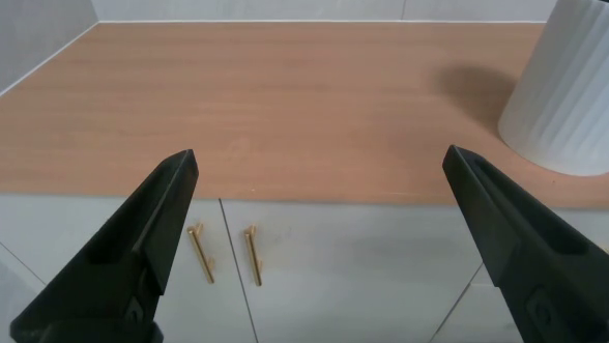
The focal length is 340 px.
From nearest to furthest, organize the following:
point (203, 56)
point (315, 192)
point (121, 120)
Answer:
1. point (315, 192)
2. point (121, 120)
3. point (203, 56)

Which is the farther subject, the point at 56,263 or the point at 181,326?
the point at 181,326

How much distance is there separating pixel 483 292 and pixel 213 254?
49.0 centimetres

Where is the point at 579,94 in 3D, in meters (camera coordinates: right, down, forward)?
(0.307, -0.086, 0.381)

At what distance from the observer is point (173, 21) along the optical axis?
83.8 cm

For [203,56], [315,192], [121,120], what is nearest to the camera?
[315,192]

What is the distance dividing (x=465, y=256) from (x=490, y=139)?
181mm

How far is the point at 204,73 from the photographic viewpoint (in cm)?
63.1

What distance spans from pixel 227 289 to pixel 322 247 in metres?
0.235

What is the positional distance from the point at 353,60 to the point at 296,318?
555 mm

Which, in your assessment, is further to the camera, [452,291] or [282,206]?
[452,291]

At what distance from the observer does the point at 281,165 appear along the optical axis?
44.4 cm

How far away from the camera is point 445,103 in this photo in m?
0.561

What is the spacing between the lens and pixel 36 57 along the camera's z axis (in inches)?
25.97

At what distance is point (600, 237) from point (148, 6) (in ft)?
3.287

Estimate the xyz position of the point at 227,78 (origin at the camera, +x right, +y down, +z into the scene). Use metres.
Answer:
(-0.141, -0.170, 0.618)

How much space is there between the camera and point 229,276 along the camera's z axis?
58.0 centimetres

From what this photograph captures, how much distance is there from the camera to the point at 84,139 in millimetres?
485

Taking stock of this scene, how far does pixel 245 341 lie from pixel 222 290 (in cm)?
31.3

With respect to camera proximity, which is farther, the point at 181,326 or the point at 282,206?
the point at 181,326

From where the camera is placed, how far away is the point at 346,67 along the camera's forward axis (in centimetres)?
65.4

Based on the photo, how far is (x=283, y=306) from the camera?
67.6 centimetres

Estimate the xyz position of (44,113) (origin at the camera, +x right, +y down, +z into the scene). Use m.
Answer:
(-0.422, -0.094, 0.535)
